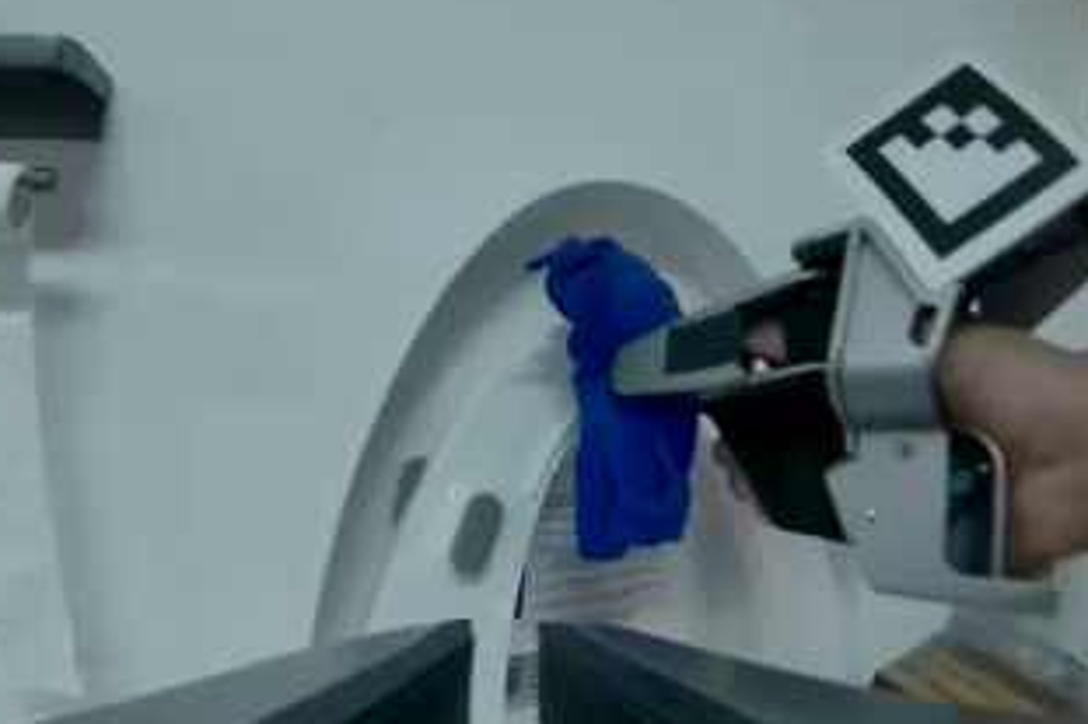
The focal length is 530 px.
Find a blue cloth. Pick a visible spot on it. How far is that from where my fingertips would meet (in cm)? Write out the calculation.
Where the fingertips would meet: pixel (543, 609), depth ≈ 11.0 cm
Blue cloth: pixel (638, 445), depth ≈ 22.0 cm
Forward = object depth - fingertip depth = 22.0 - 11.0 = 11.0 cm
Right of the fingertips ≈ 4.8 cm
Down from the fingertips ≈ -2.0 cm
Total distance = √(forward² + right² + down²) = √(11.0² + 4.8² + (-2.0)²) = 12.2 cm
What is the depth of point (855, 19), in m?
0.56
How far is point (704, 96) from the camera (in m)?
0.49
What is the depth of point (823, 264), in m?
0.15
